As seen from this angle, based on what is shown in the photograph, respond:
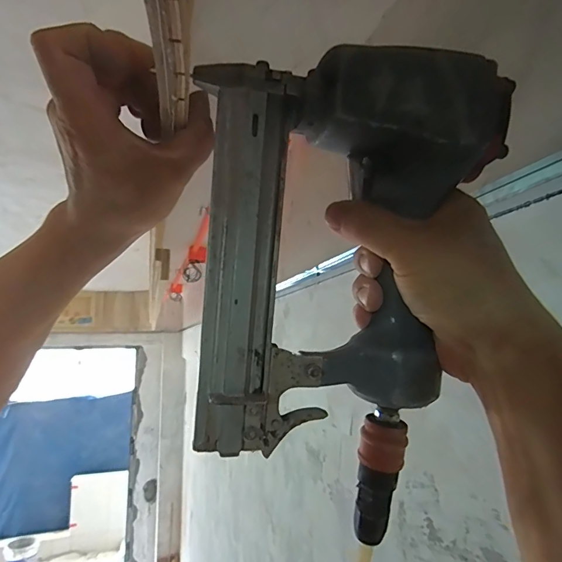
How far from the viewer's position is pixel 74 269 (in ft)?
0.93

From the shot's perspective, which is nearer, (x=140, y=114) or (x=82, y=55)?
(x=82, y=55)

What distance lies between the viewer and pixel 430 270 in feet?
0.69

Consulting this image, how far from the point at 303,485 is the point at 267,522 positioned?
26.8 cm

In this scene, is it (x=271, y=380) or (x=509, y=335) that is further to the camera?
(x=271, y=380)

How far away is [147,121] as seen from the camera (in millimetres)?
294

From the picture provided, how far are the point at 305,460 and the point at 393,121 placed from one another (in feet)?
2.42

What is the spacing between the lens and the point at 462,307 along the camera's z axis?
20.3cm

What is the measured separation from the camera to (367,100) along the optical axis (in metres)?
0.21

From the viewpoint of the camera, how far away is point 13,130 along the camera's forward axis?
74.1cm

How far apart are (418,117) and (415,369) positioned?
0.13 meters

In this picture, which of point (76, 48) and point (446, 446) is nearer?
point (76, 48)

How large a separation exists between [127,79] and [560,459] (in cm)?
29.7

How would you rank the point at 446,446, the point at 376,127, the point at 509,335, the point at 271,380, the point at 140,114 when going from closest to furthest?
the point at 509,335 < the point at 376,127 < the point at 271,380 < the point at 140,114 < the point at 446,446

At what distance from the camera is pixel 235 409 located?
22.6 centimetres

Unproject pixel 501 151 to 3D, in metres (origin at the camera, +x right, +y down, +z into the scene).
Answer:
(0.127, -0.075, 0.241)

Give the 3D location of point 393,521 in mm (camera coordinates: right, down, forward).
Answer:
(132, 282, 492)

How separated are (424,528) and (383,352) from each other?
0.32 metres

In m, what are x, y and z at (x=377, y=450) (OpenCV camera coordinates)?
(0.058, 0.102, 0.252)

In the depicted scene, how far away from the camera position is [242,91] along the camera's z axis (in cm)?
21.4

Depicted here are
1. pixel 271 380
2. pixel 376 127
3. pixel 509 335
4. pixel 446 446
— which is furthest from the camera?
pixel 446 446

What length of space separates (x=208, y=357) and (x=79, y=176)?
134mm

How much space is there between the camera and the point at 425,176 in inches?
9.07
